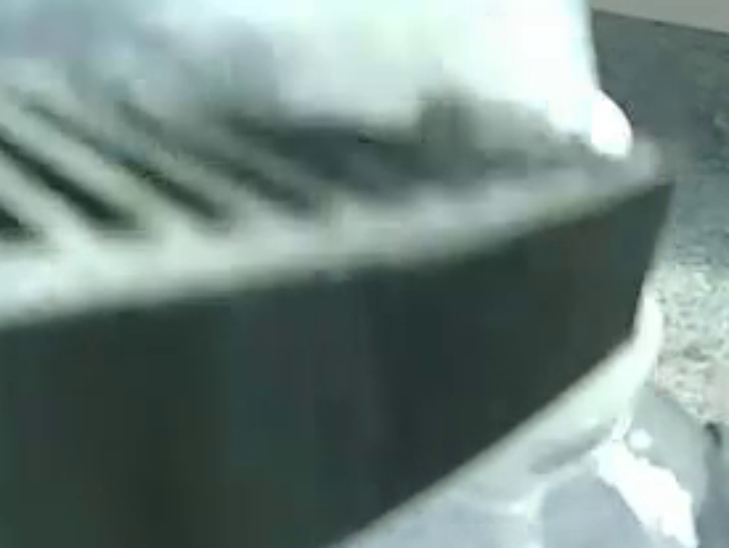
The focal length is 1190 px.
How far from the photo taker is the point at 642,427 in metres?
0.105

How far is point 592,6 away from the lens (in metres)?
0.479

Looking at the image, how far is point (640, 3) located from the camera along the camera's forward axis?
468mm

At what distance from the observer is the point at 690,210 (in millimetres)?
365

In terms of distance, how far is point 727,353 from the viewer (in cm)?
31.2

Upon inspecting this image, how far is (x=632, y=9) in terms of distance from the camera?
0.471m
